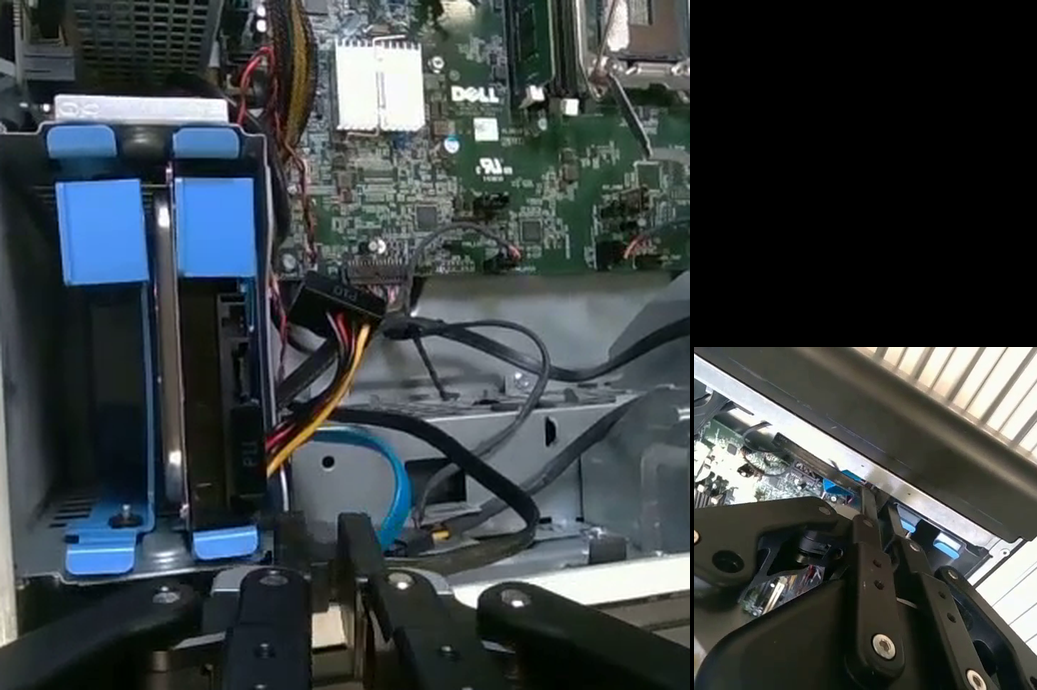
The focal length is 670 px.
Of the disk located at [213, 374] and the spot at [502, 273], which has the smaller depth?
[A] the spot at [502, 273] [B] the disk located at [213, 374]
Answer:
B
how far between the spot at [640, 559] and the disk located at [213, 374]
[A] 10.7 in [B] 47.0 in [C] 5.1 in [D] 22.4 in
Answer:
C
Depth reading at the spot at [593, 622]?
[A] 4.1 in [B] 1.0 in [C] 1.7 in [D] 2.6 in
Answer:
A
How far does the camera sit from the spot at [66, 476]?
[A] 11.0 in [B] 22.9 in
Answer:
A
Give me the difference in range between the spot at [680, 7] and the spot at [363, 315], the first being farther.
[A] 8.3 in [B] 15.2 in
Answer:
A
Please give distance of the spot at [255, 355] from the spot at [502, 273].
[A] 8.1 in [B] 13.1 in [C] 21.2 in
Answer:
A
